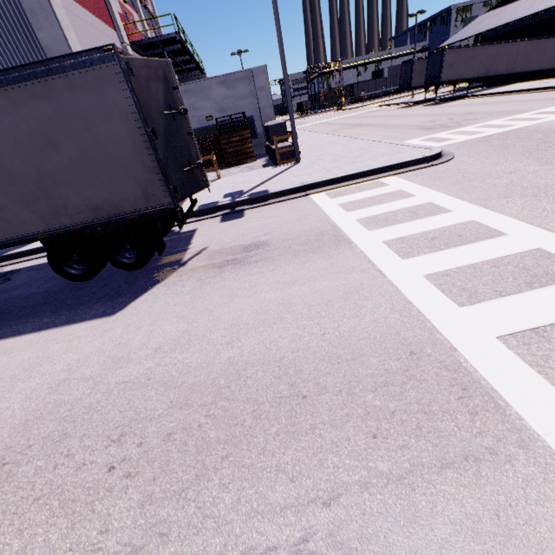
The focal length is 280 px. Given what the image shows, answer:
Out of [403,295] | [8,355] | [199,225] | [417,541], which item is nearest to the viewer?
[417,541]

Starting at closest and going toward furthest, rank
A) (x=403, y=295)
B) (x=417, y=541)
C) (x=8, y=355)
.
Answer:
(x=417, y=541) → (x=403, y=295) → (x=8, y=355)

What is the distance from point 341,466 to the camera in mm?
2273

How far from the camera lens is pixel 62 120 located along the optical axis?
16.6ft

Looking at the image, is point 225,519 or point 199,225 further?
point 199,225

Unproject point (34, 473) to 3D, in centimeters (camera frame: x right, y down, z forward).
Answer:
(-241, 194, 275)

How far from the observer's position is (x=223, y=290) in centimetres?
502

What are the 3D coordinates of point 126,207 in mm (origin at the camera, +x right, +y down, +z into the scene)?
(-3223, -1487, 5910)

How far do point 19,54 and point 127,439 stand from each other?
48.8ft

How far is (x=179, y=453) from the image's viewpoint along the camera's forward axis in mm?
2633

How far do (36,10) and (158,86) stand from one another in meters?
9.28

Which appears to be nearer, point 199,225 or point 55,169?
point 55,169

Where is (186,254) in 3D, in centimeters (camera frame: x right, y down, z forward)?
(-224, -57, 687)

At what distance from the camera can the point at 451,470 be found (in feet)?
6.90

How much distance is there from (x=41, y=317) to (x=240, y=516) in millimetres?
5675

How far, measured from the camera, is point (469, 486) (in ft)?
6.58

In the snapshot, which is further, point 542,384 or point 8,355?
point 8,355

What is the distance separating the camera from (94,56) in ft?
15.2

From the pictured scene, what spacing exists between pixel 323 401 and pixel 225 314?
2166 mm

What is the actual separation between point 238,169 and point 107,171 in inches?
454

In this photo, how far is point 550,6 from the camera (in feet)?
83.5

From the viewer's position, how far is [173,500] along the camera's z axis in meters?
2.30

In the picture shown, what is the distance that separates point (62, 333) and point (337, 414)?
4.88 metres
